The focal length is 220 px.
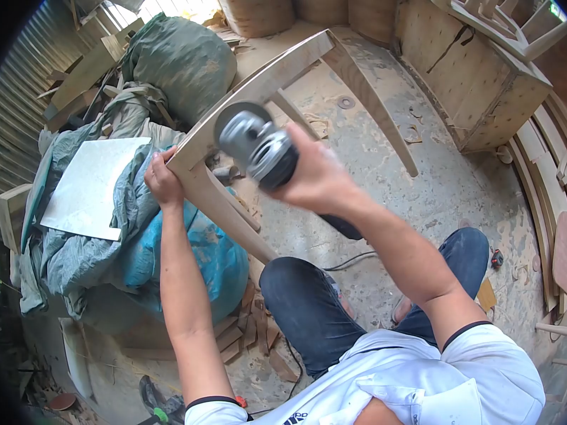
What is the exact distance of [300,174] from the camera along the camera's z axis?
25.7cm

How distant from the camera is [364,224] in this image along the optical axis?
0.249 meters

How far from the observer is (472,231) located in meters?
0.345

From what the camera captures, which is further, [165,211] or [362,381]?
[165,211]

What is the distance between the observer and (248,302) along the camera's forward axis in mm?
777

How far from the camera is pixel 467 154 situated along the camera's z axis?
81.4cm

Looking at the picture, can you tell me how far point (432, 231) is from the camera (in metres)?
0.759

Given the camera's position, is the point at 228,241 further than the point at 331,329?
Yes

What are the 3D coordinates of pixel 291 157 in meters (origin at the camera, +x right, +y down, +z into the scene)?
(0.009, -0.064, 0.249)

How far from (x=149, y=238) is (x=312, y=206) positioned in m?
0.444

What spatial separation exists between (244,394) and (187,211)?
0.827m

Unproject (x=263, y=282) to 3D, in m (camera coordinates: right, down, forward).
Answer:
(-0.039, 0.135, 0.407)

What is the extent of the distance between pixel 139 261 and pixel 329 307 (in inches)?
18.95

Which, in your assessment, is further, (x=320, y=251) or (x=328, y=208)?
(x=320, y=251)

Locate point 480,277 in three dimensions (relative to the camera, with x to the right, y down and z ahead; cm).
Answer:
(44.2, 14.6, 32.4)

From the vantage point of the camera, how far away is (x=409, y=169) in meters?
0.516

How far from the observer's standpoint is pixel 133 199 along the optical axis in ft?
1.545

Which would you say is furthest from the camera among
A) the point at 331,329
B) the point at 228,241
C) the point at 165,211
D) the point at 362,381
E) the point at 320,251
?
the point at 320,251

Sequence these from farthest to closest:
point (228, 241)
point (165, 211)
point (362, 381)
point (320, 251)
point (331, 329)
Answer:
point (320, 251) > point (228, 241) > point (331, 329) > point (165, 211) > point (362, 381)

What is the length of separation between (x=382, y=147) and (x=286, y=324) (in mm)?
880

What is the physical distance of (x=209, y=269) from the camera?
581 mm

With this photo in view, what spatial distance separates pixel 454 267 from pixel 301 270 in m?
0.348

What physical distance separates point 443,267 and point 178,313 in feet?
1.333
